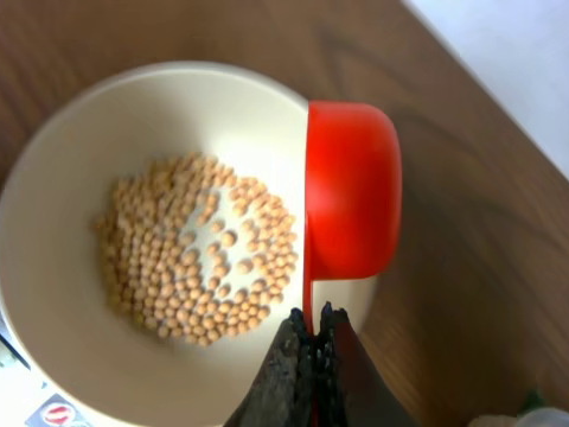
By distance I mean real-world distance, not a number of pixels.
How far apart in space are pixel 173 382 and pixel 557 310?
0.332 meters

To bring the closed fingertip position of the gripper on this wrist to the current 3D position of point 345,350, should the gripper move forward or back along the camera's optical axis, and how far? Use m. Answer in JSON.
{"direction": "back", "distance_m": 0.024}

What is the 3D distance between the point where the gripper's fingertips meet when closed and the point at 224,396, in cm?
10.9

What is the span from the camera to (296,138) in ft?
0.685

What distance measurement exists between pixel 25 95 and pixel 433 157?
12.52 inches

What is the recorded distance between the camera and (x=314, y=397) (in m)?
0.067

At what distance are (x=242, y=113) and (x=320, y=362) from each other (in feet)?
0.533

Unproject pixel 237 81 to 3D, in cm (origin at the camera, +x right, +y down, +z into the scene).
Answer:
(-2.3, -6.7, 19.6)

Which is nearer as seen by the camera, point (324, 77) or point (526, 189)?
point (324, 77)

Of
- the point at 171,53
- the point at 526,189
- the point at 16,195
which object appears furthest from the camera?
the point at 526,189

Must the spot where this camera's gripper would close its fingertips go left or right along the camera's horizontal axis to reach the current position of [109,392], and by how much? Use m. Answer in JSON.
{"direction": "left", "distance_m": 0.078}

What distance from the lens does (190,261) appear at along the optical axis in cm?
23.0

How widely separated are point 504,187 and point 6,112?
1.318 feet

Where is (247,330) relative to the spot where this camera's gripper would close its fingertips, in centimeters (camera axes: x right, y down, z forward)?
(-2.7, 3.5, 13.5)

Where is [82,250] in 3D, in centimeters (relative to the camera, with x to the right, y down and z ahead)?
(-10.6, 2.0, 20.8)

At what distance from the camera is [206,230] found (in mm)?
238

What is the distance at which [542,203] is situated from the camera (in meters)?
0.353

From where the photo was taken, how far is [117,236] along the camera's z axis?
0.725ft

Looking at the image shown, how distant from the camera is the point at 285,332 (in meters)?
0.089

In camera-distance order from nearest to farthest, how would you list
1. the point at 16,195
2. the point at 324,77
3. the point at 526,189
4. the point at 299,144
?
the point at 16,195, the point at 299,144, the point at 324,77, the point at 526,189

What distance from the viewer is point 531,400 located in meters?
0.307

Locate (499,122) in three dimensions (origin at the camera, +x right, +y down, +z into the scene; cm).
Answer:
(20.9, -8.8, 36.1)

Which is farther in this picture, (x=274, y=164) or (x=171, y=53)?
(x=171, y=53)

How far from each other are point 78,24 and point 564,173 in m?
0.450

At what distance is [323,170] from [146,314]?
0.165m

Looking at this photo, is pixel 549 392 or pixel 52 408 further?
pixel 549 392

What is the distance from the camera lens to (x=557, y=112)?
33.3cm
